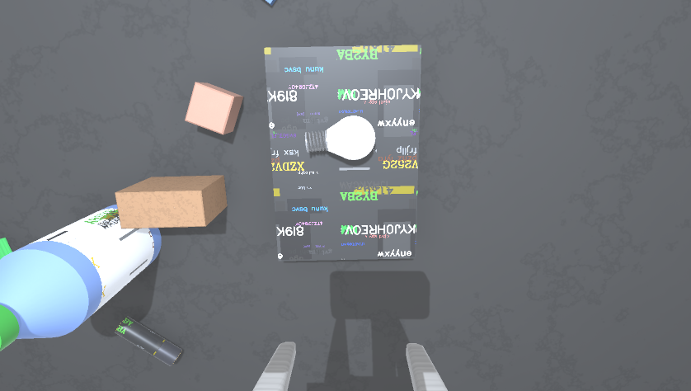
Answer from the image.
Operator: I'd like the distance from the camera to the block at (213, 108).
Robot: 321 millimeters
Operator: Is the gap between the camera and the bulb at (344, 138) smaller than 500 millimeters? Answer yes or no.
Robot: Yes
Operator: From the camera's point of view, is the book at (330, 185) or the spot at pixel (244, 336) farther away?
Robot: The spot at pixel (244, 336)
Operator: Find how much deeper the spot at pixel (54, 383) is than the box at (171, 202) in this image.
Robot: 113 millimeters
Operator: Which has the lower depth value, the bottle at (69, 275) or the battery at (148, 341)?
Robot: The bottle
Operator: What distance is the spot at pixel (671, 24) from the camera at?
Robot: 338 millimeters
